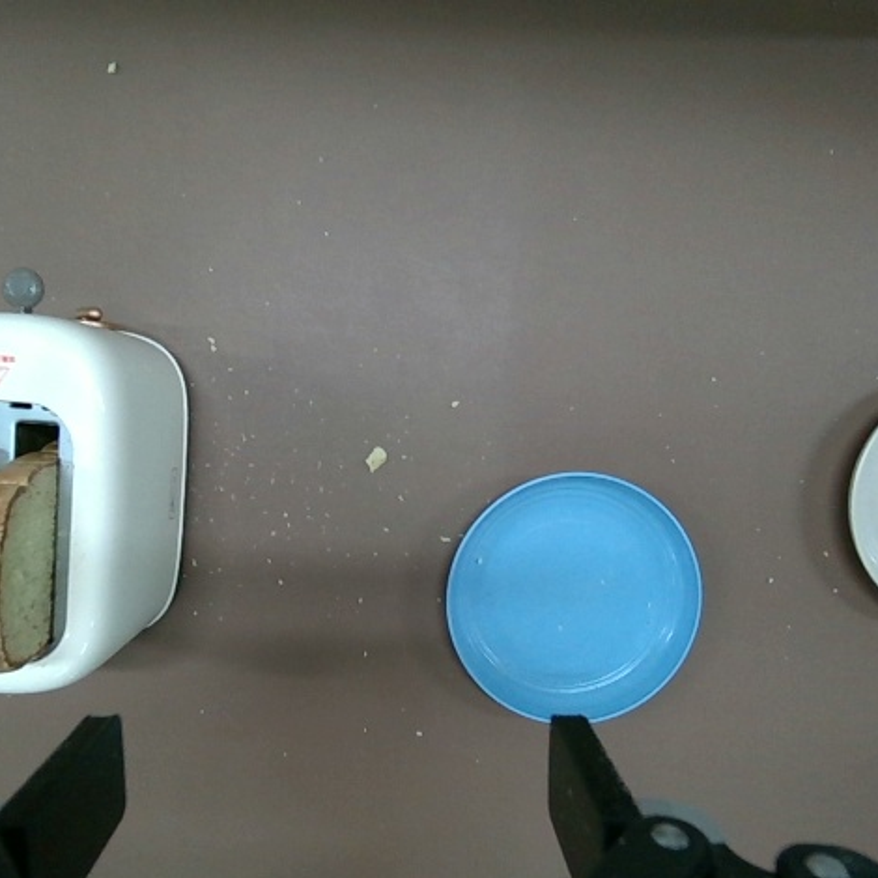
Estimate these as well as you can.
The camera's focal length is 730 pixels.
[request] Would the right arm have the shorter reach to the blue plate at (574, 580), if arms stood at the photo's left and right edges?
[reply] Yes.
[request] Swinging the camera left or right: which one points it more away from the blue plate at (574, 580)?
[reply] Left.
